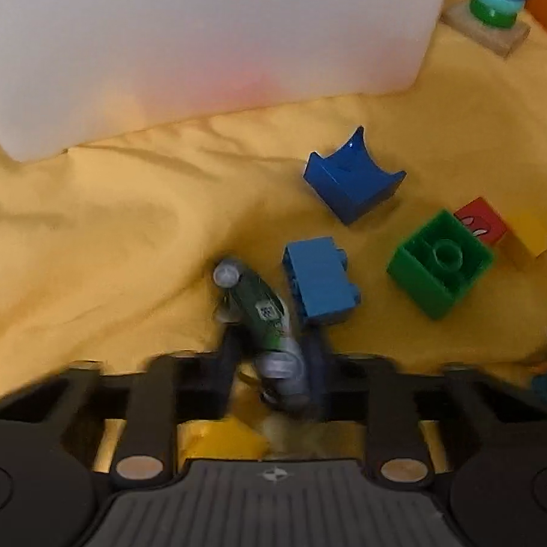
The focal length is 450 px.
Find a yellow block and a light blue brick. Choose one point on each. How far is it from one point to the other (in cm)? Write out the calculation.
Yellow block: pixel (533, 234), depth: about 17.8 cm
Light blue brick: pixel (320, 282), depth: about 16.7 cm
Difference across the image: about 10.2 cm
Depth difference = 17.8 - 16.7 = 1.1 cm
Straight-line distance = sqrt(difference across the image^2 + depth difference^2) = sqrt(10.2^2 + 1.1^2) = 10.3 cm
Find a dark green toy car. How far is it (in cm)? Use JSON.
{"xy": [262, 312], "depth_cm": 14.3}
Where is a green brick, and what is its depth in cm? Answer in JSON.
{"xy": [440, 264], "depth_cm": 16.4}
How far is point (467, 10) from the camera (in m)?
0.28
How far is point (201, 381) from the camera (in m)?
0.10
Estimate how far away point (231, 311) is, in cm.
15.0
